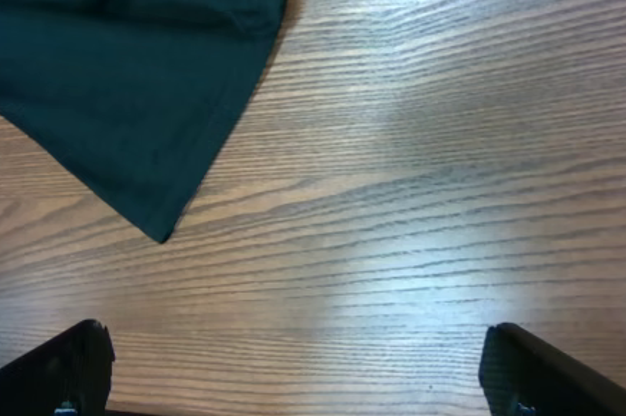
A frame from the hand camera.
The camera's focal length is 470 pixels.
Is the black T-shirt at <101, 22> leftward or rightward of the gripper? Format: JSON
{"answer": "left"}
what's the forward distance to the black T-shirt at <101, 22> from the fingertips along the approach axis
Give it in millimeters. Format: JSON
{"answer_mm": 249}
